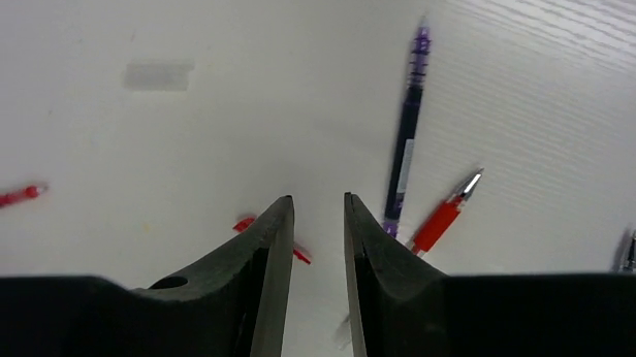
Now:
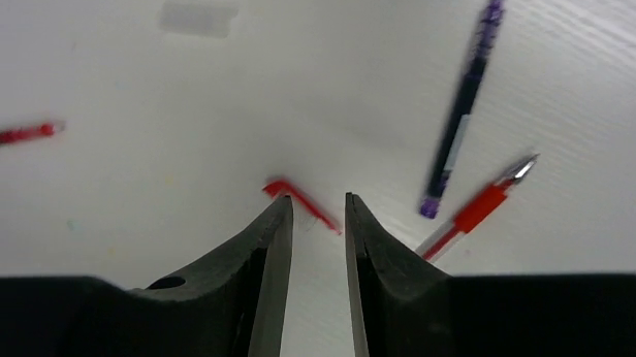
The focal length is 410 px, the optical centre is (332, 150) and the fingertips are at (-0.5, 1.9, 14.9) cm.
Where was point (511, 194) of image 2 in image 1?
[463, 209]
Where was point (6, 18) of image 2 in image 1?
out of view
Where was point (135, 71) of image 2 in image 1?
[108, 130]
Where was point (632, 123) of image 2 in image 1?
[567, 131]
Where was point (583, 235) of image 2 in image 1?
[538, 243]
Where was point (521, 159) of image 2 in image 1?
[469, 175]
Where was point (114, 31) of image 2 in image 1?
[84, 95]
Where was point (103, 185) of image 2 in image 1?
[88, 239]
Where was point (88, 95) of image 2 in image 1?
[67, 156]
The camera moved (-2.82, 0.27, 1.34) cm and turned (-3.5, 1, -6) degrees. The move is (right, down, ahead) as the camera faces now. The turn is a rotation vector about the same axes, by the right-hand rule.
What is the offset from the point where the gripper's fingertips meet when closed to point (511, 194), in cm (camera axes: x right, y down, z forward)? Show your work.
In image 1: (463, 209)
Lens distortion: small
Corrected for the turn = (463, 209) rotated by (3.5, -1, 6) degrees = (449, 196)
Disparity in x = 449 - 511 = -62 px
Pixels from centre = 449 - 332 = 117 px
Depth = (focal length × move right - pixels from centre × move ahead) / disparity = (410 × (-2.82) - 117 × 1.34) / (-62) = (-1156.2 - 156.78) / (-62) = -1312.98 / (-62) = 21.2 cm
Right of the camera = (x - centre x) × depth / focal length = (511 - 332) × 21.2 / 410 = 9.3 cm
Down from the camera = (y - centre y) × depth / focal length = (194 - 150) × 21.2 / 410 = 2.3 cm
Offset = (right, down, depth) - fingertips = (9.3, 2.3, 21.2) - (-0.5, 1.9, 14.9) = (9.8, 0.4, 6.3) cm
Is that point where the fingertips would close? no
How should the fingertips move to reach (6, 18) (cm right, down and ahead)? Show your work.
In image 1: out of view, so can't triangulate
Estimated depth ≈ 25.3 cm
Right of the camera ≈ -20.4 cm
Down from the camera ≈ -8.3 cm
Offset = (right, down, depth) - fingertips = (-20.4, -8.3, 25.3) - (-0.5, 1.9, 14.9) = (-19.9, -10.2, 10.4) cm
Is that point where the fingertips would close? no
